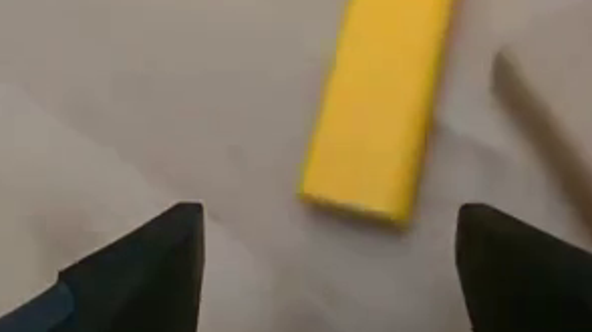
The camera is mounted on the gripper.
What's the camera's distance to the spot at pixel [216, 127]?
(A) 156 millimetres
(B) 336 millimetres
(A) 156 millimetres
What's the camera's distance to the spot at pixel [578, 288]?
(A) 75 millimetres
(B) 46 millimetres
(A) 75 millimetres
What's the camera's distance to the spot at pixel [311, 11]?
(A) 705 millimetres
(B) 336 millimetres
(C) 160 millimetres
(C) 160 millimetres
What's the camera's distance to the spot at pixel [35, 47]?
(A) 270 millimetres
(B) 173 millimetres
(B) 173 millimetres
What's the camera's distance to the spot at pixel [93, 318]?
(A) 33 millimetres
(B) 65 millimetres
(B) 65 millimetres
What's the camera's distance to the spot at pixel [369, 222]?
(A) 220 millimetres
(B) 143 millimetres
(B) 143 millimetres
